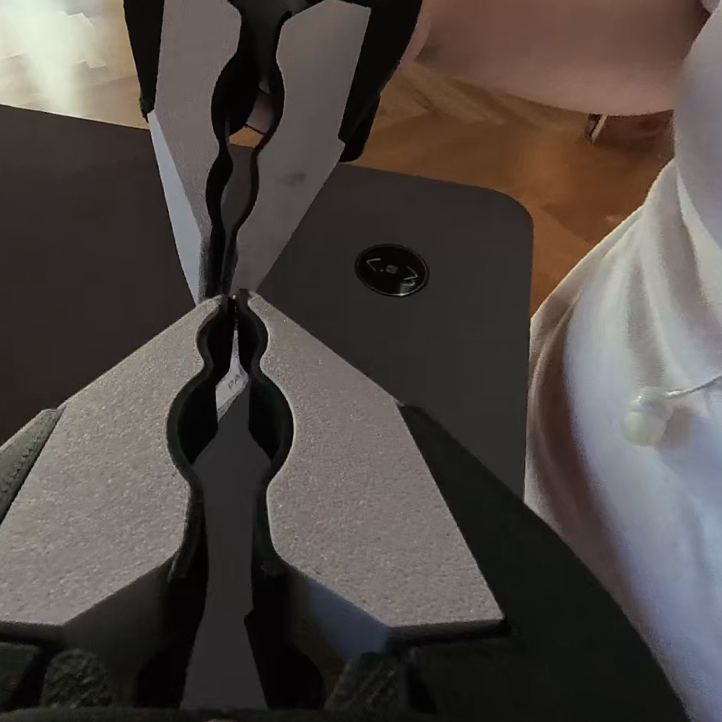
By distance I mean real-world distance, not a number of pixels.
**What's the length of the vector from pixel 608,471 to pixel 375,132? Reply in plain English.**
Approximately 2.15 meters.

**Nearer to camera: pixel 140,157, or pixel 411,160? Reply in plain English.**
It's pixel 140,157.

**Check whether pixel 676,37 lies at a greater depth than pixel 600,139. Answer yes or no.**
no

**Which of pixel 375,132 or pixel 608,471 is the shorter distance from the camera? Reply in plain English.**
Pixel 608,471 is nearer the lens.

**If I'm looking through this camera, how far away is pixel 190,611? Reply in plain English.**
Roughly 0.17 meters from the viewpoint.

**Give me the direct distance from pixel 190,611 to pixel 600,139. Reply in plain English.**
Best guess: 2.49 meters.

